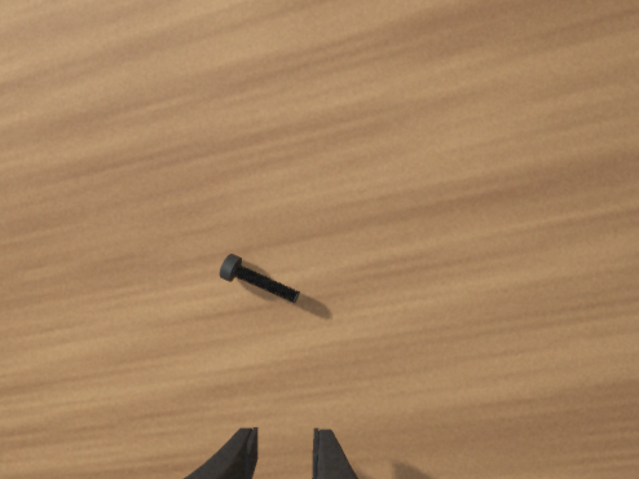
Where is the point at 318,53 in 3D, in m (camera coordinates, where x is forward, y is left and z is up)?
(0.132, 0.000, 0.048)

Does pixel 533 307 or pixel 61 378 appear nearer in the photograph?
pixel 533 307

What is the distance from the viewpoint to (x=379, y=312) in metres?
0.139

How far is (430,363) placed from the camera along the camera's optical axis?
13.8 centimetres

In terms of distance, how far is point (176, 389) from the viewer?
0.155 metres

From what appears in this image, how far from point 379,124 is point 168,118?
60mm

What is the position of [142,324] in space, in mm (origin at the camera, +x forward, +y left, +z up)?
(154, 55, -26)

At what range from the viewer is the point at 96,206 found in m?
0.151

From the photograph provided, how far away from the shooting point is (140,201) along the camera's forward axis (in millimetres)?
148

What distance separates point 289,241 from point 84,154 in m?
0.067

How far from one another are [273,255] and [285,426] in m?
0.053

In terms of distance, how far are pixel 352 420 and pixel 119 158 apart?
103mm

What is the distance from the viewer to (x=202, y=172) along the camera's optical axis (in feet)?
0.470

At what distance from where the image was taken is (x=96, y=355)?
0.522 feet

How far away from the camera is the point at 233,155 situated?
14.1cm
